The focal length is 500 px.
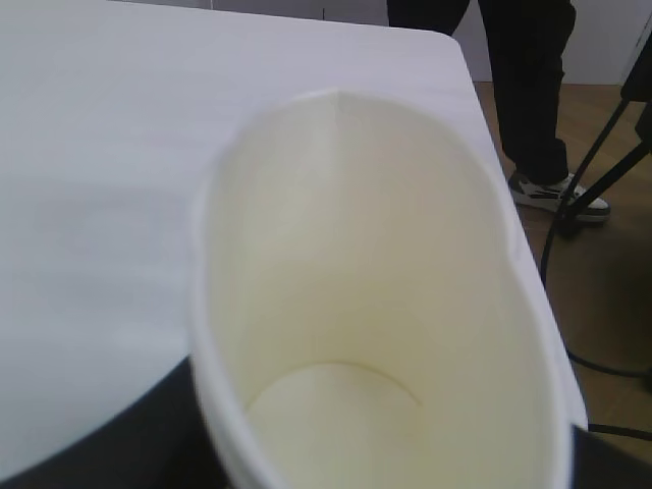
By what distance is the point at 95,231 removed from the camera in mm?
252

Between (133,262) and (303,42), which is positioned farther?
(303,42)

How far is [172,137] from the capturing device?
0.317 metres

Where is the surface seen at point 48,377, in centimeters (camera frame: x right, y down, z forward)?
(-10.7, 5.7, 19.4)

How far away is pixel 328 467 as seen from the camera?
0.162 metres

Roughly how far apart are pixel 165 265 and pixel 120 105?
0.155 m

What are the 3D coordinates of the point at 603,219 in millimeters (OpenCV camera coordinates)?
(682, -21, 1243)

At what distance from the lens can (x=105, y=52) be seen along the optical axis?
0.395 meters

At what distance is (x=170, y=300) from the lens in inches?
8.83

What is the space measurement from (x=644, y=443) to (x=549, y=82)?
2.254 ft

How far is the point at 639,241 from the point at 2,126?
4.328 feet

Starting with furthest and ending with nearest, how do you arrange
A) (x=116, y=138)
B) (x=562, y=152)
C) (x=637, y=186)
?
(x=637, y=186)
(x=562, y=152)
(x=116, y=138)

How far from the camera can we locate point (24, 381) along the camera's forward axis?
0.630 feet

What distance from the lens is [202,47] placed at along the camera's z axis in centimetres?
41.2

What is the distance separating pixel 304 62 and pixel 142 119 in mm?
142

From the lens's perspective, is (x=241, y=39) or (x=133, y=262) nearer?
(x=133, y=262)

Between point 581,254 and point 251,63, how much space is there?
3.411ft

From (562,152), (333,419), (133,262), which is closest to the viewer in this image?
(333,419)

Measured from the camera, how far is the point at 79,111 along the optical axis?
331mm

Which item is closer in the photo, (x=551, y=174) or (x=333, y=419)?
(x=333, y=419)

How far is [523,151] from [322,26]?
2.696ft

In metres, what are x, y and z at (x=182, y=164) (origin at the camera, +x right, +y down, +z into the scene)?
(-0.085, -0.037, 0.297)

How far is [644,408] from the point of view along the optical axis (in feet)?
2.963
